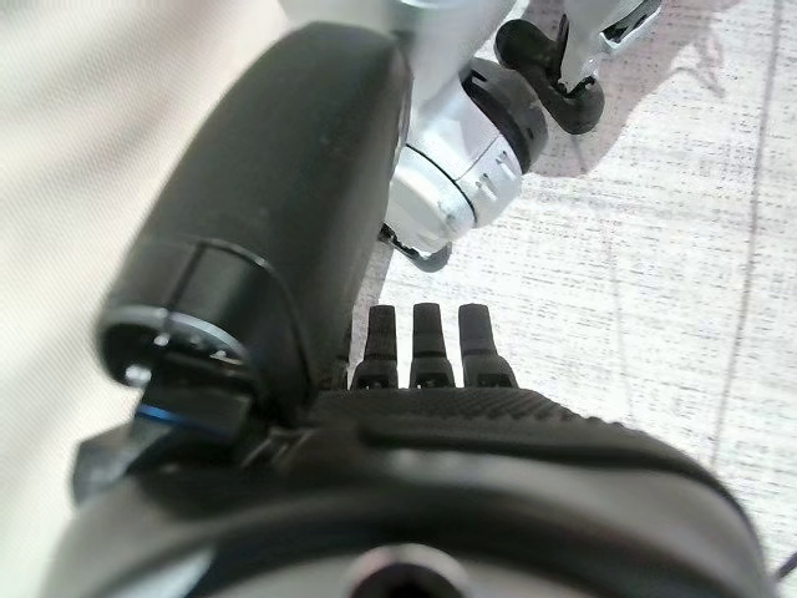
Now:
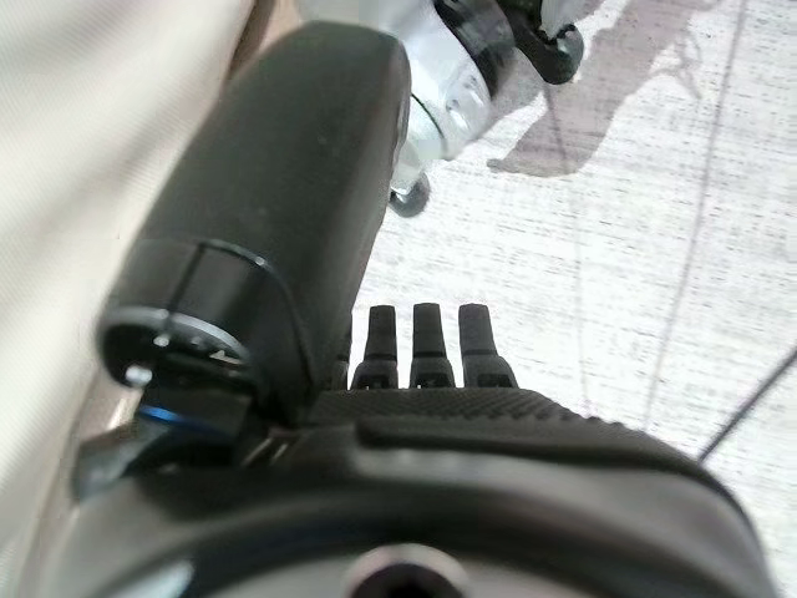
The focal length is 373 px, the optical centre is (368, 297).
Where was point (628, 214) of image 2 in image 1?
[661, 263]
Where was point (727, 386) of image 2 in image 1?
[781, 443]
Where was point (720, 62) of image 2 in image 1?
[750, 104]
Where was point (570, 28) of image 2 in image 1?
[590, 80]
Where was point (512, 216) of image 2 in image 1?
[538, 267]
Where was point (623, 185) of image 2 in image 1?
[654, 232]
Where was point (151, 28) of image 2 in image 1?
[178, 130]
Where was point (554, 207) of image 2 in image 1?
[582, 257]
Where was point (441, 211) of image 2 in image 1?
[465, 263]
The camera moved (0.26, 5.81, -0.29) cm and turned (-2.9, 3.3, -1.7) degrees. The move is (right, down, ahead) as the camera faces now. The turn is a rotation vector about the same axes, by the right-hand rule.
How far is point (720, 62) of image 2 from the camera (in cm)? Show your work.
Same point in image 1: (750, 104)
Lens distortion: small
Without the rotation = (750, 104) rotated by (2.9, -3.3, 1.7) degrees = (723, 102)
Disparity in y = 102 - 62 = 40 px
Pixels from centre = 102 - 297 = -195 px
Depth = (focal length * move down - pixels from centre * move ahead) / disparity = (373 * 5.81 - (-195) * (-0.29)) / 40 = (2167.13 - 56.55) / 40 = 2110.58 / 40 = 52.8 cm
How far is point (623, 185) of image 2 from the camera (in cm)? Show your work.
Same point in image 1: (654, 232)
Lens distortion: small
Without the rotation = (654, 232) rotated by (2.9, -3.3, 1.7) degrees = (626, 223)
Disparity in y = 223 - 185 = 38 px
Pixels from centre = 223 - 297 = -74 px
Depth = (focal length * move down - pixels from centre * move ahead) / disparity = (373 * 5.81 - (-74) * (-0.29)) / 38 = (2167.13 - 21.46) / 38 = 2145.67 / 38 = 56.5 cm
